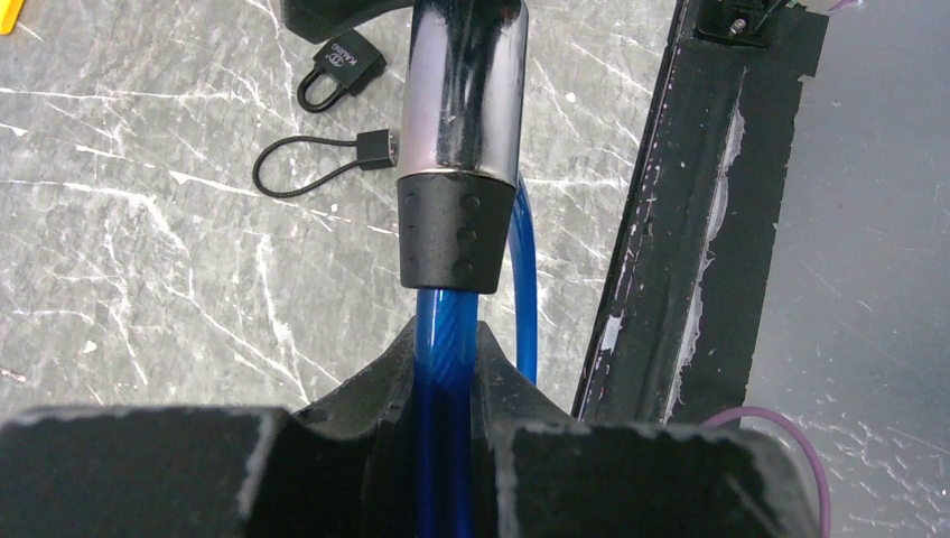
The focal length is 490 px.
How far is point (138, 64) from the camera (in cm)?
50.5
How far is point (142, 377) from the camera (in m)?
0.433
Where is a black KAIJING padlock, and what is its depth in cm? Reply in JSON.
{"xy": [347, 61], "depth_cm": 45.5}
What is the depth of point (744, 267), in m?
0.403
